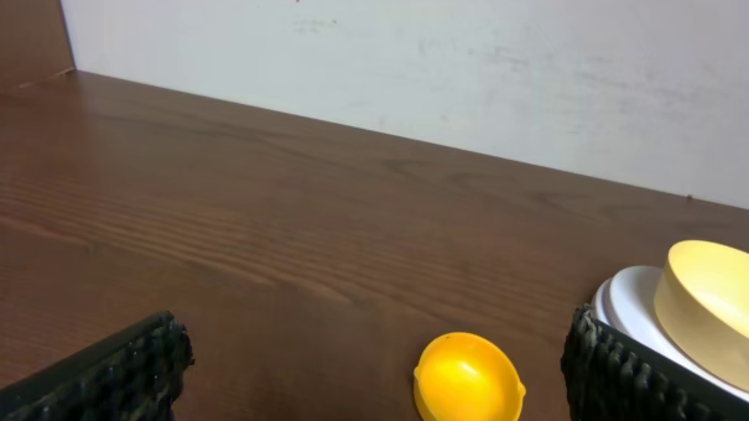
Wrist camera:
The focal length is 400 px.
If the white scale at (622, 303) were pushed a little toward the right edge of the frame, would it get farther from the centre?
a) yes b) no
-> a)
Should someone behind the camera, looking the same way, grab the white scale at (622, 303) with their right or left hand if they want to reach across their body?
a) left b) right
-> a)
